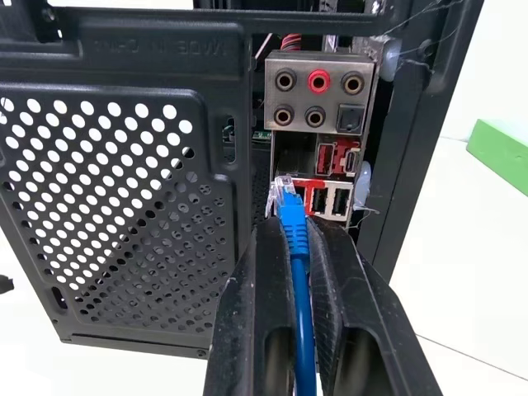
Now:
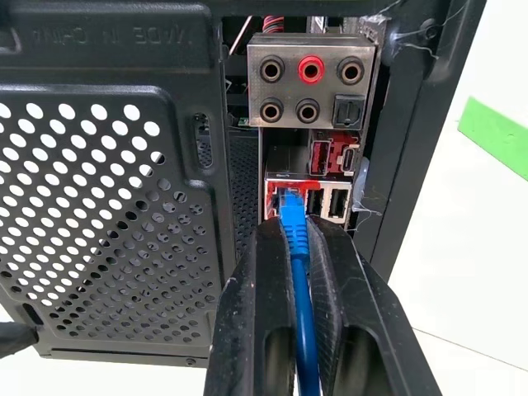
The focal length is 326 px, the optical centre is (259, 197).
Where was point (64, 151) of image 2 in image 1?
[108, 144]
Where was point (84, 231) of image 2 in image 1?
[116, 218]
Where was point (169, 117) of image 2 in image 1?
[201, 117]
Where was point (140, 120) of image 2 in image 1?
[176, 119]
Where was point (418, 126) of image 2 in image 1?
[418, 132]
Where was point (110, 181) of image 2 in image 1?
[144, 172]
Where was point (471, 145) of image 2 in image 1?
[479, 165]
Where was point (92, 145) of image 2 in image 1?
[132, 140]
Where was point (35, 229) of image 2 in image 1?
[72, 215]
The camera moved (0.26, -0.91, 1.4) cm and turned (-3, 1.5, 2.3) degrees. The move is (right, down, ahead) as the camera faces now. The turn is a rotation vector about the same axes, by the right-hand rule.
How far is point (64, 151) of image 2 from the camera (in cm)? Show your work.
In image 1: (108, 144)
Lens distortion: small
With the camera's turn undone = (108, 144) rotated by (3, -1.5, -2.3) degrees = (94, 132)
Disparity in x = 94 - 64 = 30 px
Pixels from centre = 94 - 259 = -165 px
Depth = (focal length * move right - pixels from centre * move ahead) / disparity = (326 * 0.26 - (-165) * 1.4) / 30 = (84.76 - (-231)) / 30 = 315.76 / 30 = 10.5 cm
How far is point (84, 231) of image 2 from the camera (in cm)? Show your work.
In image 1: (116, 218)
Lens distortion: small
With the camera's turn undone = (116, 218) rotated by (3, -1.5, -2.3) degrees = (107, 207)
Disparity in y = 207 - 231 = -24 px
Pixels from centre = 207 - 197 = 10 px
Depth = (focal length * move down - pixels from centre * move ahead) / disparity = (326 * (-0.91) - 10 * 1.4) / (-24) = (-296.66 - 14) / (-24) = -310.66 / (-24) = 12.9 cm
